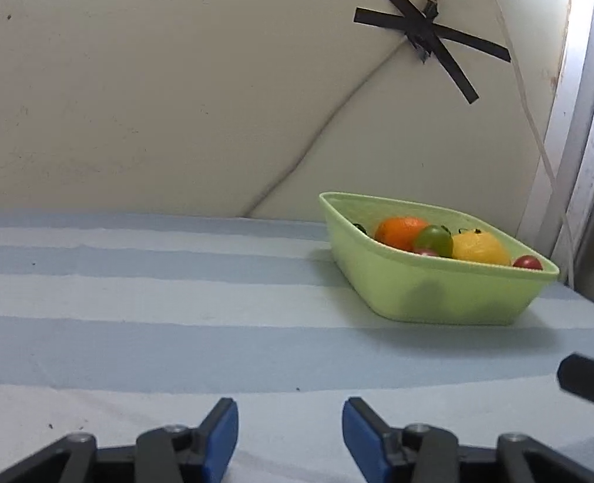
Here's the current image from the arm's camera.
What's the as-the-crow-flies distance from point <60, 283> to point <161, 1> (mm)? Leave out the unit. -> 315
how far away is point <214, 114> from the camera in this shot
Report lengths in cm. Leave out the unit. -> 46.6
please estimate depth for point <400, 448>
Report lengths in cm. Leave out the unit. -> 9.7
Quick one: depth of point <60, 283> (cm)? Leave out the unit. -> 27.4
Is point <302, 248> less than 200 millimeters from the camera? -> no
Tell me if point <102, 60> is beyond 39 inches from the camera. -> no
